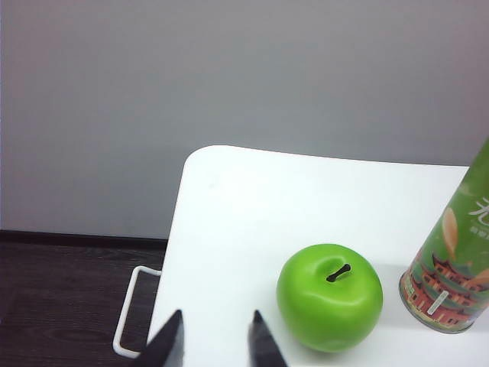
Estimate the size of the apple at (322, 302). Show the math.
Real span: about 8.0 cm
Endpoints: (292, 333), (365, 260)
Apparent span = sqrt((365 - 292)^2 + (333 - 260)^2) = 103 px
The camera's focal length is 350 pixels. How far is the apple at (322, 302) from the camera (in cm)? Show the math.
Distance = focal length * real span / apparent span = 350 * 8.0 / 103 = 27.2 cm
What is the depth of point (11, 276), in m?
1.100
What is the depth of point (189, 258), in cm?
34.2
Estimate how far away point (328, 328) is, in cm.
24.0
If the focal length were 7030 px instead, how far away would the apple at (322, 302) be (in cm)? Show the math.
Distance = focal length * real span / apparent span = 7030 * 8.0 / 103 = 546.0 cm
